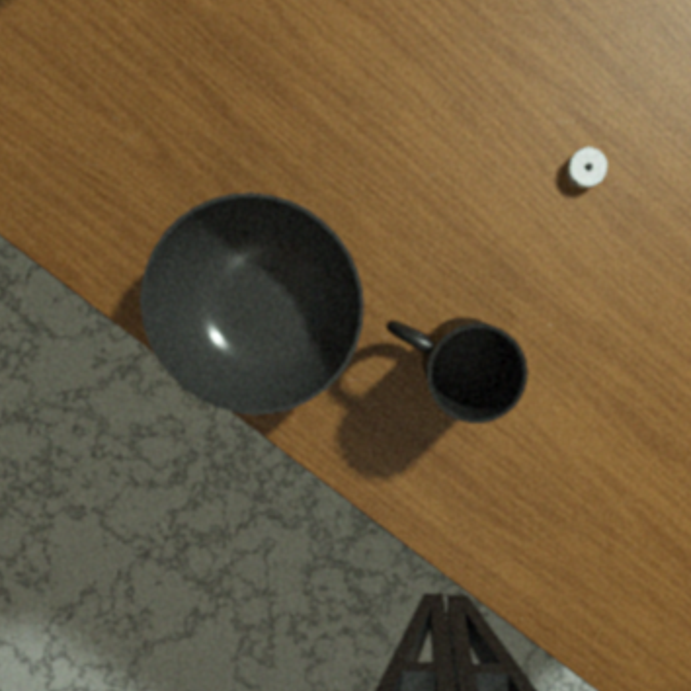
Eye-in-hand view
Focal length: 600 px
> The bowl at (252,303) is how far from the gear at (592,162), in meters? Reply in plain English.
roughly 0.296 metres
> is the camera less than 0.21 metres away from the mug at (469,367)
no
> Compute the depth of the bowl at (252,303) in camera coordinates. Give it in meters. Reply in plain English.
About 0.507 metres.
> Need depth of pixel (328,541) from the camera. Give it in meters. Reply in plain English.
1.485 metres, roughly.
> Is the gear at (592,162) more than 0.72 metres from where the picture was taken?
no
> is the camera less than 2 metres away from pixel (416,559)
yes
